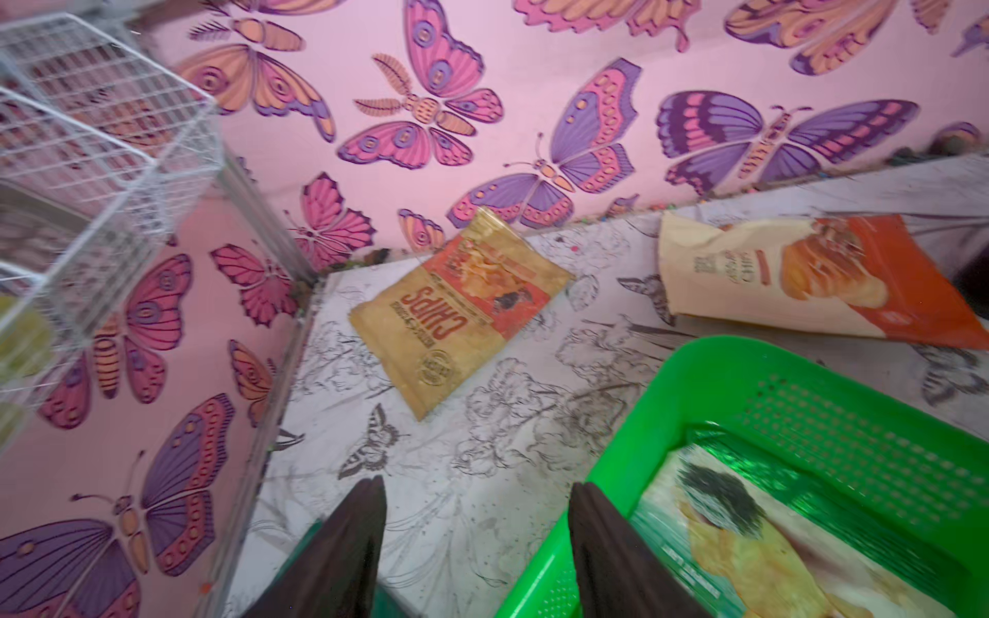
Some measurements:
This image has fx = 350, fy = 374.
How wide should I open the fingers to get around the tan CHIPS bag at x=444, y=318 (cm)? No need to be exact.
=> 28 centimeters wide.
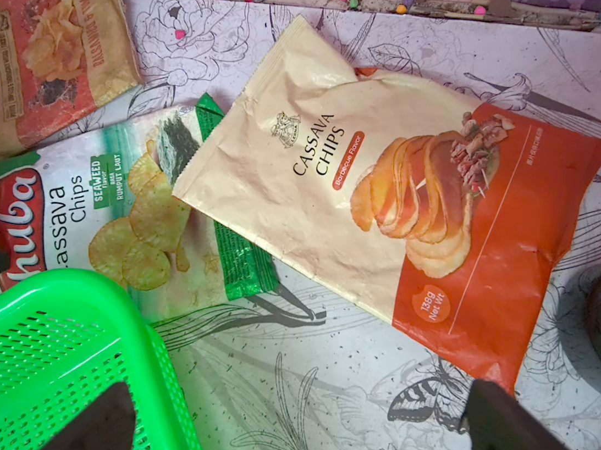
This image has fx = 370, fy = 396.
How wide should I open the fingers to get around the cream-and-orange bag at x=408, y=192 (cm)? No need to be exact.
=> 18 centimeters wide.
